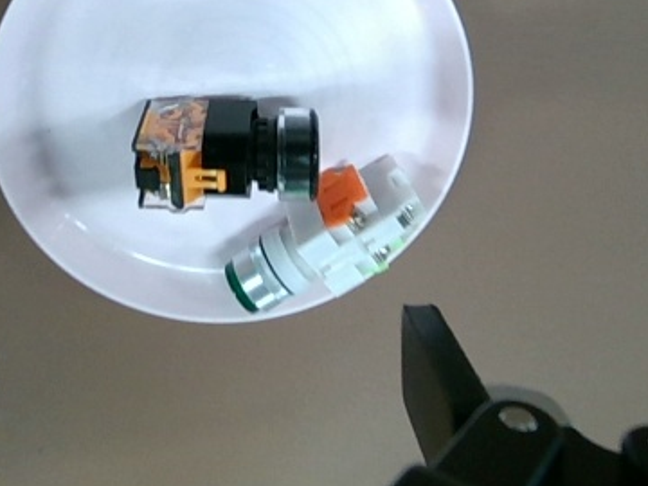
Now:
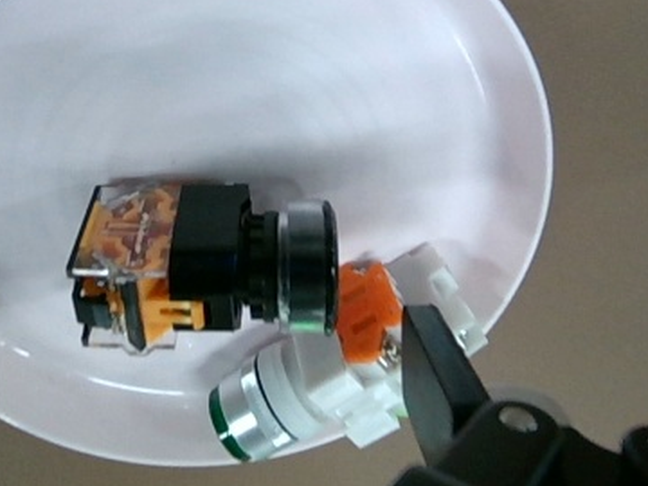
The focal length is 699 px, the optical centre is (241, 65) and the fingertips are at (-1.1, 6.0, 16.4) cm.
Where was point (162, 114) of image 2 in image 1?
[196, 48]
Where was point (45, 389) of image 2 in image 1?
[103, 259]
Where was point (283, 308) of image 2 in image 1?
[281, 180]
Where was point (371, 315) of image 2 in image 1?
[344, 197]
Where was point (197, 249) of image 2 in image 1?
[221, 134]
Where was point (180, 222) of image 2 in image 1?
[209, 118]
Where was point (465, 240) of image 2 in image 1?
[415, 152]
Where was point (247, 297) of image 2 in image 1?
[256, 169]
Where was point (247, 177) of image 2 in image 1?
[255, 96]
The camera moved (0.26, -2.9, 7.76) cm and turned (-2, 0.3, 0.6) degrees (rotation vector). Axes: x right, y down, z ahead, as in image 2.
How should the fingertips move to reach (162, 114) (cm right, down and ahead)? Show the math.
Match in image 1: (196, 48)
Lens distortion: small
Without the rotation = (196, 48) rotated by (2, -0.3, -0.6) degrees = (192, 24)
Shift in y = 24 - 114 = -90 px
Pixels from centre = 24 - 65 = -41 px
Depth = (focal length × move down - pixels from centre × move ahead) / shift = (699 × (-2.9) - (-41) × 7.76) / (-90) = (-2027.1 - (-318.16)) / (-90) = -1708.94 / (-90) = 19.0 cm
Right of the camera = (x - centre x) × depth / focal length = (162 - 241) × 19.0 / 699 = -2.1 cm
Down from the camera = (y - centre y) × depth / focal length = (114 - 65) × 19.0 / 699 = 1.3 cm
From the fingertips = (right, down, depth) - fingertips = (-2.1, 1.3, 19.0) - (-1.1, 6.0, 16.4) = (-1.0, -4.7, 2.6) cm
If I closed now, would that point be between the fingertips? no
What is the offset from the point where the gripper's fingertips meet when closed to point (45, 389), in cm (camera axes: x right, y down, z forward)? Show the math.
Match in image 1: (103, 259)
Lens distortion: small
Without the rotation = (103, 259) rotated by (2, -0.3, -0.6) degrees = (102, 235)
Shift in y = 235 - 389 = -154 px
Pixels from centre = 235 - 65 = 170 px
Depth = (focal length × move down - pixels from centre × move ahead) / shift = (699 × (-2.9) - 170 × 7.76) / (-154) = (-2027.1 - 1319.2) / (-154) = -3346.3 / (-154) = 21.7 cm
Right of the camera = (x - centre x) × depth / focal length = (45 - 241) × 21.7 / 699 = -6.1 cm
Down from the camera = (y - centre y) × depth / focal length = (389 - 65) × 21.7 / 699 = 10.1 cm
From the fingertips = (right, down, depth) - fingertips = (-6.1, 10.1, 21.7) - (-1.1, 6.0, 16.4) = (-5.0, 4.1, 5.3) cm
If I closed now, would that point be between the fingertips? no
